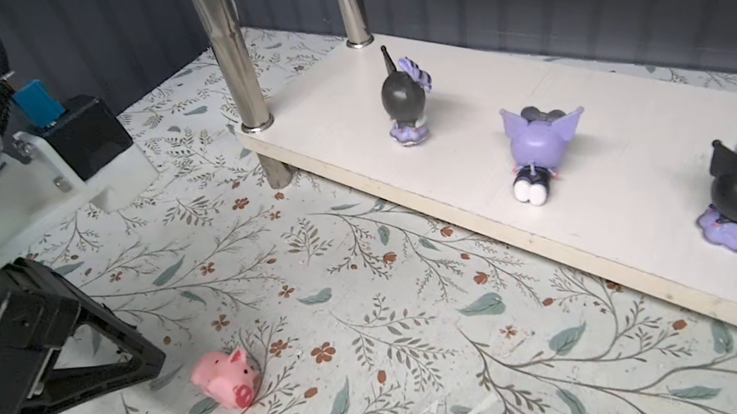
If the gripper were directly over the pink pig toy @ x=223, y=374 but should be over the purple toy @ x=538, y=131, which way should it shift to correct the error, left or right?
right
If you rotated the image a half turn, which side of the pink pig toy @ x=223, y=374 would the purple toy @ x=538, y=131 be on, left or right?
left
